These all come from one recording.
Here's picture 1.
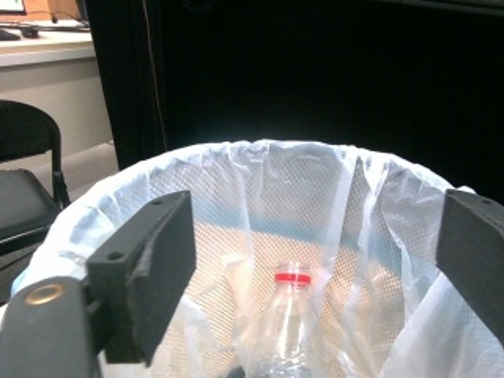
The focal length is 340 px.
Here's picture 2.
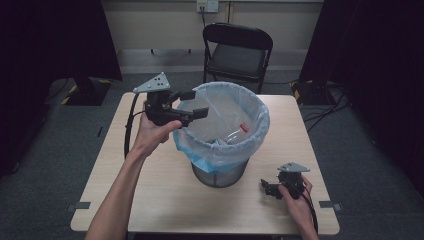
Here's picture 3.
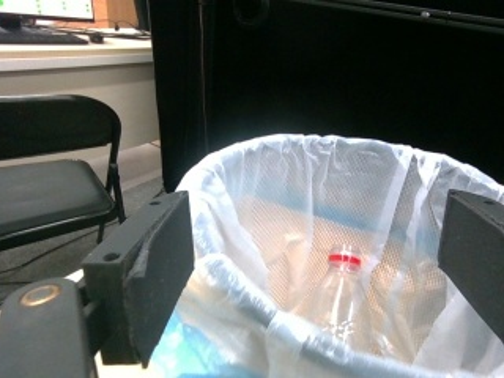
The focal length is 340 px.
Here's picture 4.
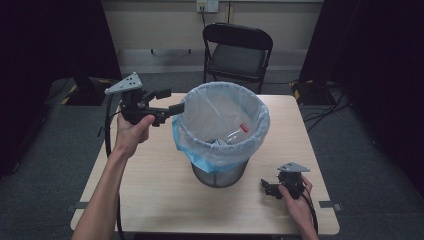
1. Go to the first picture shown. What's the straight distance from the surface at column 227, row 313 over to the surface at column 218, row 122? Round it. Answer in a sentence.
The distance is about 138 centimetres.
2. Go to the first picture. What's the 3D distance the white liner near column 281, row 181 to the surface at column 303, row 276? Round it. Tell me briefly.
Around 9 centimetres, point to point.
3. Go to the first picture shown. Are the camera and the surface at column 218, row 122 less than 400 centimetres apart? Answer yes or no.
yes
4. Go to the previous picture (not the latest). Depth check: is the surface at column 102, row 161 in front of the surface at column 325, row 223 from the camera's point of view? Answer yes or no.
no
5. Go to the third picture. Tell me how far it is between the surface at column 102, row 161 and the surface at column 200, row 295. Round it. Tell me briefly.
167 centimetres
